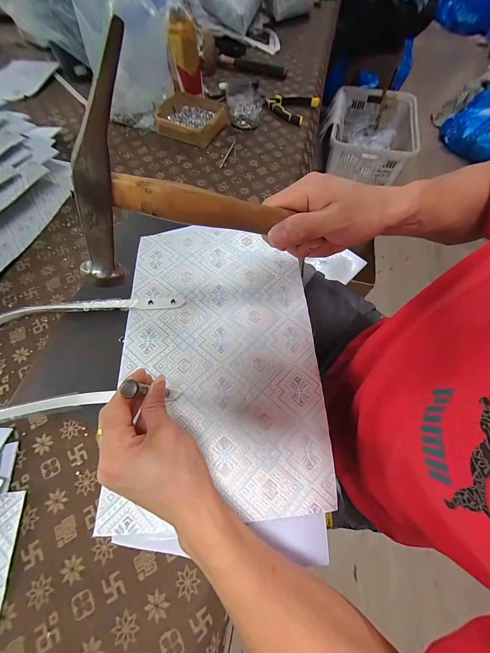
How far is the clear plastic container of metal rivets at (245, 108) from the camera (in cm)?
62.6
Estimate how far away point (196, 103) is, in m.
0.543
